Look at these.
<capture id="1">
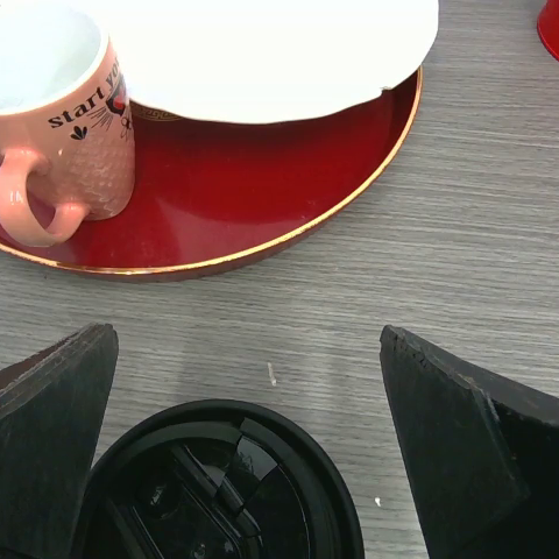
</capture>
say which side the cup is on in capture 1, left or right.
left
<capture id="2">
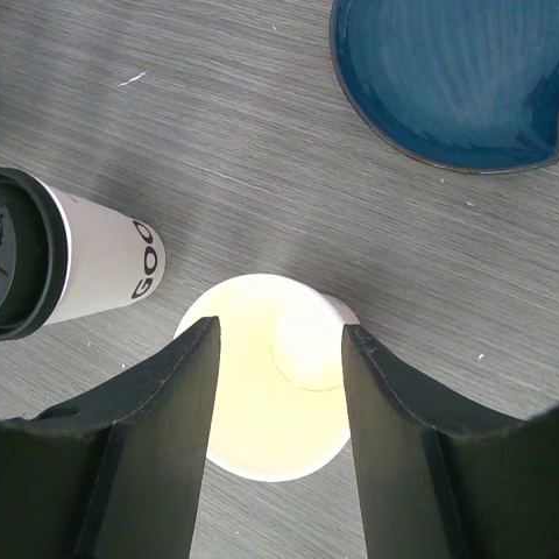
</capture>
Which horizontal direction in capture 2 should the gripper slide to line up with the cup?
left
